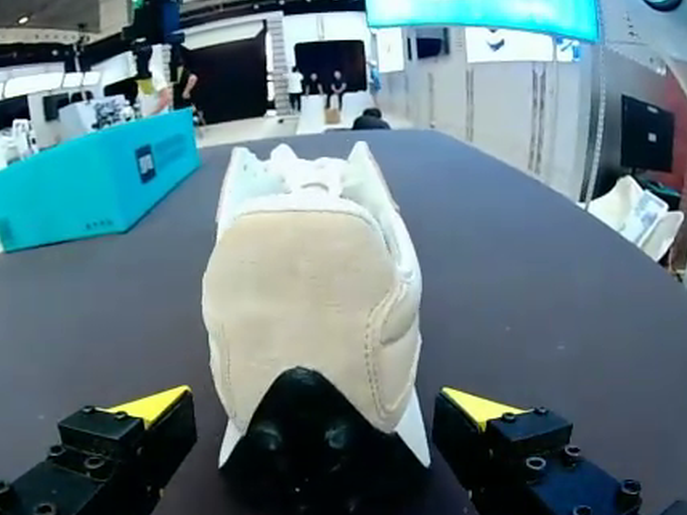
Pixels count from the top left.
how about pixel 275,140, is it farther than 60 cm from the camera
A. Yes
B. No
A. Yes
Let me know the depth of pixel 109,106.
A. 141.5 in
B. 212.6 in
B. 212.6 in
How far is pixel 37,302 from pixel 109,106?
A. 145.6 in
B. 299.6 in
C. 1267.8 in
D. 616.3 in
B. 299.6 in
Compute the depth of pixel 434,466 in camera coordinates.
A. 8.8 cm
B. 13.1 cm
B. 13.1 cm
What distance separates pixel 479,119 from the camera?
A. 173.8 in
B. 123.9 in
A. 173.8 in
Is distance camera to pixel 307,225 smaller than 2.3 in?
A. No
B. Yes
A. No
